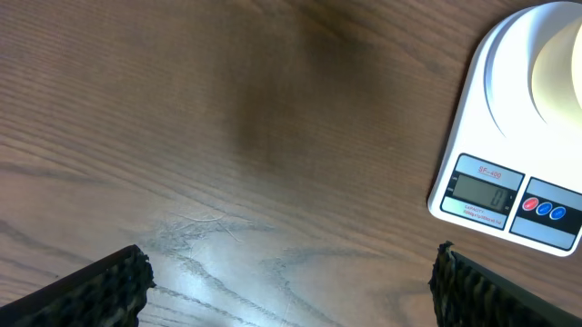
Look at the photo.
Q1. How far apart are the fingertips and the scale near (506,192)?
A1. ~25.7 centimetres

